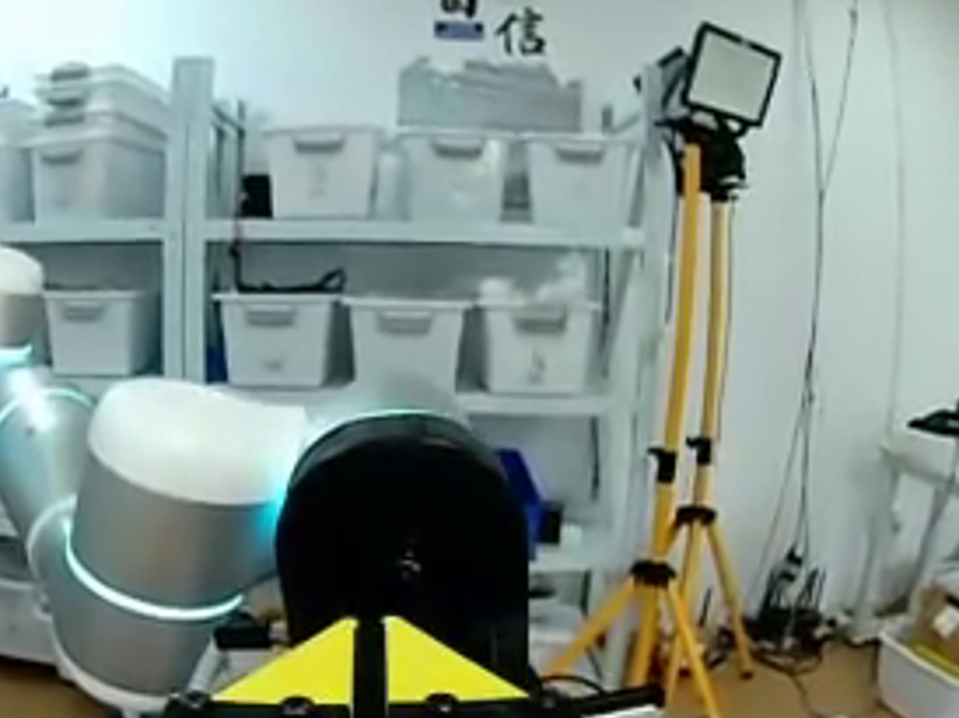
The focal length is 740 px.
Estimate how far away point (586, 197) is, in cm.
176.2
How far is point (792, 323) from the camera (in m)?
2.275
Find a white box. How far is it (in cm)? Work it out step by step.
Position in the image: (271, 330)
Edge pixels: (225, 339), (330, 339)
Size in pixels = 330 − 225 = 105 px
True size ≈ 25.8 cm
Distance from the camera = focal length × true size ÷ size in pixels = 740 × 25.8 ÷ 105 = 181.8 cm
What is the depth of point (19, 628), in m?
1.947
